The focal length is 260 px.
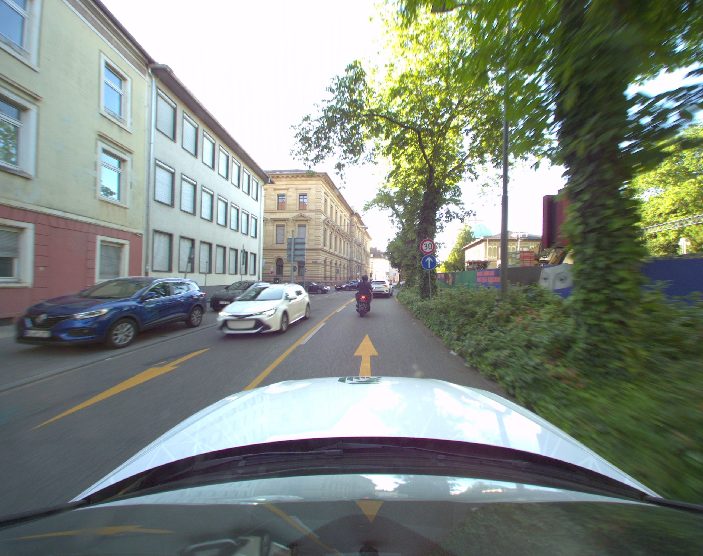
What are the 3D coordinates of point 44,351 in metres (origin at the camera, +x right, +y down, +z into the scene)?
(-6.62, 1.57, 5.59)

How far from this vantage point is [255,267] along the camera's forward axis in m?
25.0

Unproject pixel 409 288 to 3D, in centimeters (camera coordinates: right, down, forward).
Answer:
(405, 87, 1995)

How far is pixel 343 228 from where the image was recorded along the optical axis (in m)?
53.1

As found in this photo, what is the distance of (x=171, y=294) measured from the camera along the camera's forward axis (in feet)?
25.6

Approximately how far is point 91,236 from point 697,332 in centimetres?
1577

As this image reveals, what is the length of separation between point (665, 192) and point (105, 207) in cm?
5070

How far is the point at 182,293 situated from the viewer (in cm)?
817

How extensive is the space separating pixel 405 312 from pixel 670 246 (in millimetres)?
38311

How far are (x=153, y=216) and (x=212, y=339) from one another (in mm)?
9480

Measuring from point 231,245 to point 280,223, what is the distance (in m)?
18.9

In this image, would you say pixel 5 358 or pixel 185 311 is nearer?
pixel 5 358

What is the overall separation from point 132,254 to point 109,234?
1.30 m

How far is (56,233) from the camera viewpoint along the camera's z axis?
866cm

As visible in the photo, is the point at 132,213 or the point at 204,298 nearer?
the point at 204,298

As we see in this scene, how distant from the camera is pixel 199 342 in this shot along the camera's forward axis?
22.0 ft

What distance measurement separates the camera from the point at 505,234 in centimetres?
685

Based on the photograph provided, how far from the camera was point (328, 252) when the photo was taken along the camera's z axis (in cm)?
4122

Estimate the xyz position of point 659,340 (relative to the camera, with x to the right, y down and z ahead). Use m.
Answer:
(4.07, 0.84, 3.53)

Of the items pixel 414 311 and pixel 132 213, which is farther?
pixel 132 213

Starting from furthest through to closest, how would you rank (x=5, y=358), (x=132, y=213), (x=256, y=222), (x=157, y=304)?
(x=256, y=222)
(x=132, y=213)
(x=157, y=304)
(x=5, y=358)

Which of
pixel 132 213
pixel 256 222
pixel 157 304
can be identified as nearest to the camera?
pixel 157 304

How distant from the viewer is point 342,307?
14.2 metres
